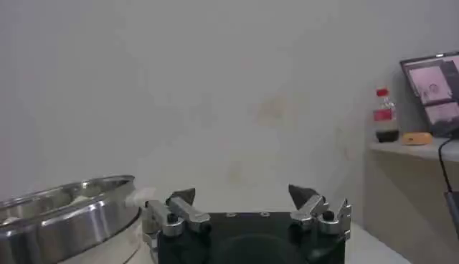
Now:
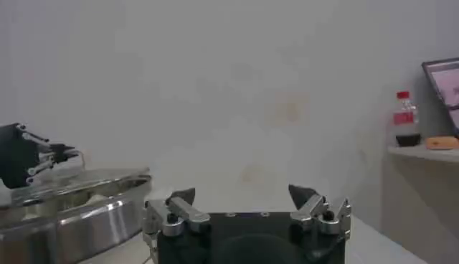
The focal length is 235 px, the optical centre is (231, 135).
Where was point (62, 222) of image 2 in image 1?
[43, 224]
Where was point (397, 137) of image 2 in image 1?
[377, 133]
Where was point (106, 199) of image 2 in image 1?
[88, 200]
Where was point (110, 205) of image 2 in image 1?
[92, 205]
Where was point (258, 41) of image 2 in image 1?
[241, 42]
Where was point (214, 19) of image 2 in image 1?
[197, 21]
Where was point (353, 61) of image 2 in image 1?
[334, 60]
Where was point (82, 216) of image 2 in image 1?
[64, 217]
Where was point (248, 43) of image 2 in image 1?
[231, 44]
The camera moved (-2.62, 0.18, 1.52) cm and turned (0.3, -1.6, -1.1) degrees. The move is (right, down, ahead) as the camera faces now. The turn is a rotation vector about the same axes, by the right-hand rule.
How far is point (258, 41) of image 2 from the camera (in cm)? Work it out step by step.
Match in image 1: (241, 42)
Lens distortion: small
Without the rotation = (241, 42) rotated by (-0.3, 1.6, 1.1) degrees = (249, 44)
Disparity in x = 249 − 258 = -9 px, too small to triangulate
Depth ≈ 71.3 cm
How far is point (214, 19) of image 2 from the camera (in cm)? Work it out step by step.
Match in image 1: (197, 21)
Lens distortion: small
Without the rotation = (197, 21) rotated by (-0.3, 1.6, 1.1) degrees = (206, 22)
Disparity in x = 206 − 214 = -8 px, too small to triangulate
Depth ≈ 69.5 cm
